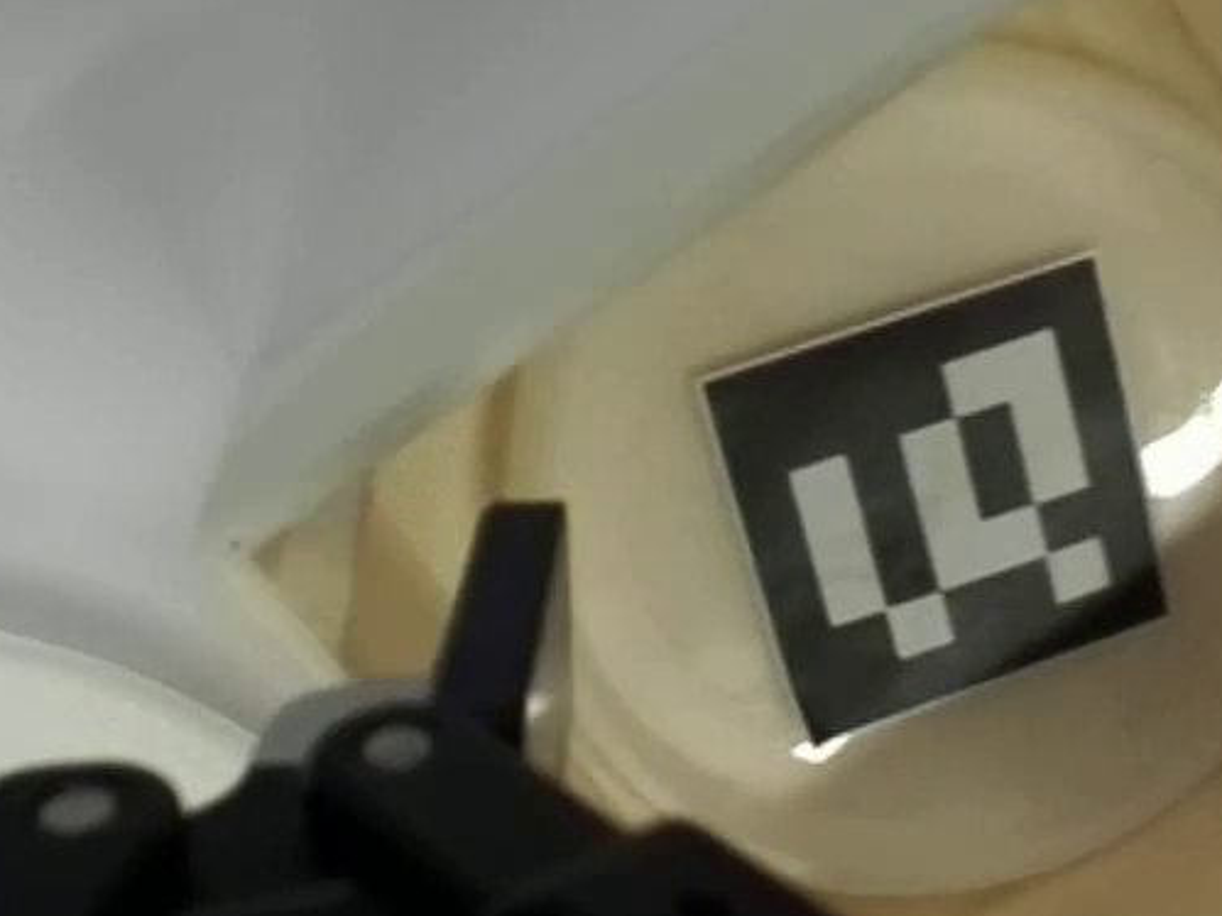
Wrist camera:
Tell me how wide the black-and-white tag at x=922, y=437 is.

2.3 inches

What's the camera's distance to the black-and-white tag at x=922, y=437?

9.9 inches

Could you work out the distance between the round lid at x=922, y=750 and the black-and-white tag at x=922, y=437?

1.9 inches

